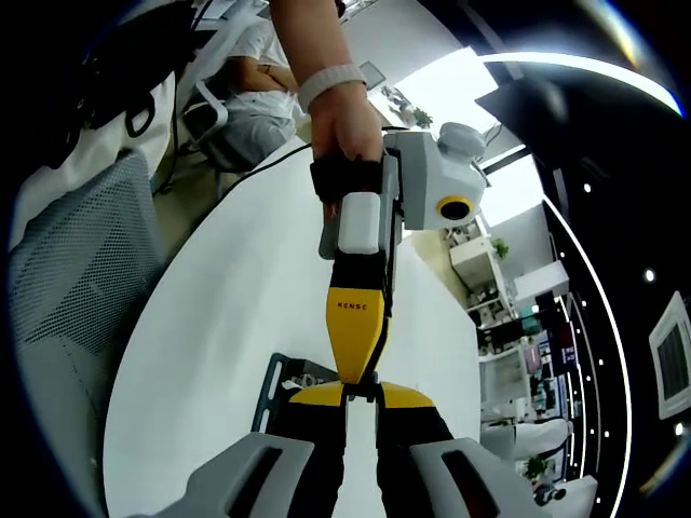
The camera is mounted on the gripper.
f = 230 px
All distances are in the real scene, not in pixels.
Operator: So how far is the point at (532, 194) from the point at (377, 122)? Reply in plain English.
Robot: 5.715 m
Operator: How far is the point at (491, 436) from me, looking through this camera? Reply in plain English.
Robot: It's roughly 0.813 m from the lens.
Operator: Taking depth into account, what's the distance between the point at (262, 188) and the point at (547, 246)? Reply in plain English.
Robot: 6.545 m
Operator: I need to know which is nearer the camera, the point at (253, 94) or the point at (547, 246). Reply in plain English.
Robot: The point at (253, 94) is nearer the lens.
